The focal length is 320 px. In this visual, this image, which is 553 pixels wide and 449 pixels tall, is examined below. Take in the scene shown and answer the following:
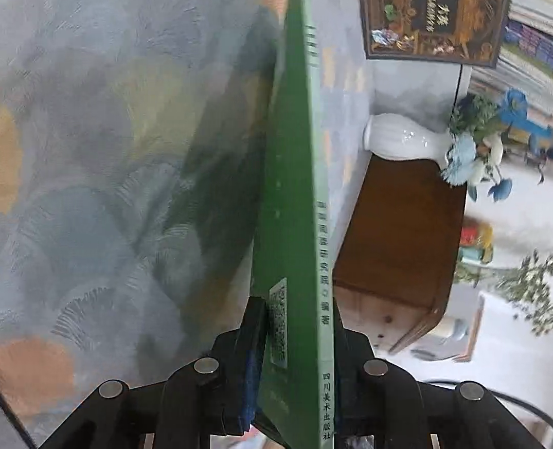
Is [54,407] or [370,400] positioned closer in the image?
[370,400]

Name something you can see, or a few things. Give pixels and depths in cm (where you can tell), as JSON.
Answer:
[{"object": "wooden cabinet", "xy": [398, 252], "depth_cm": 58.8}, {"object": "thin green book", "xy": [296, 190]}, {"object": "white vase", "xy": [398, 136], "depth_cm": 54.0}, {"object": "fan-patterned cloth", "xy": [38, 139], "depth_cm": 8.2}]

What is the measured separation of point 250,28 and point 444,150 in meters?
0.470

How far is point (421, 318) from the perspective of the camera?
0.584m

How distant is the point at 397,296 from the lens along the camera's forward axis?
0.556 meters

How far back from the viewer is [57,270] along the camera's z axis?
100 millimetres

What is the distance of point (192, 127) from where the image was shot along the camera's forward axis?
0.153 meters

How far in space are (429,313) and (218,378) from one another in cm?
56.0

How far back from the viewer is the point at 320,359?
76 mm

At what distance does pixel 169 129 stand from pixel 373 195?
1.896 ft

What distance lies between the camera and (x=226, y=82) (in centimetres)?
16.6

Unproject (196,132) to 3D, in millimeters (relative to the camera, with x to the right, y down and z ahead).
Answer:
(-42, -48, 157)

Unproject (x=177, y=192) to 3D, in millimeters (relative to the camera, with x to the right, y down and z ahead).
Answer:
(-51, -17, 157)

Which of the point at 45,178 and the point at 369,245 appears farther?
the point at 369,245

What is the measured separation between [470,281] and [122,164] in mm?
999

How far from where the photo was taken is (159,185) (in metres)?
0.144

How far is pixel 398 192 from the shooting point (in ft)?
2.107

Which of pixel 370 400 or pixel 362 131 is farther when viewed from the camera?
pixel 362 131
